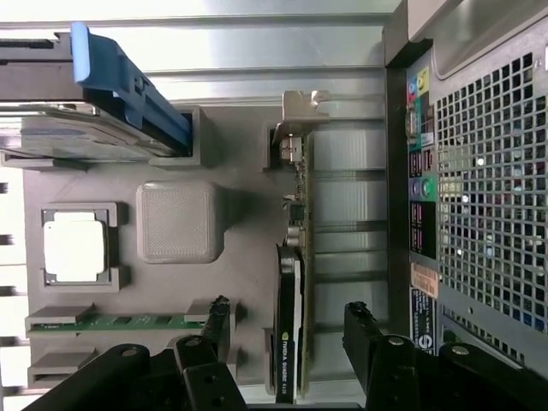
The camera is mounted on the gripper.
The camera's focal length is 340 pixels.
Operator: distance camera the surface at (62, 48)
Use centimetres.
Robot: Somewhere near 10.2 cm.
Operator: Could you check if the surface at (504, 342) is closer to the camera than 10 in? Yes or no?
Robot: Yes
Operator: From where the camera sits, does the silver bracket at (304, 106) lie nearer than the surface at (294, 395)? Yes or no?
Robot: Yes
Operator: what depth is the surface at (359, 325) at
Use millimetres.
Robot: That's 122 mm.
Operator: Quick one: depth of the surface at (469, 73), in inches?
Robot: The depth is 6.7 in.
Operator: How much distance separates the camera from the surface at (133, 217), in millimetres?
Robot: It's roughly 251 mm from the lens.
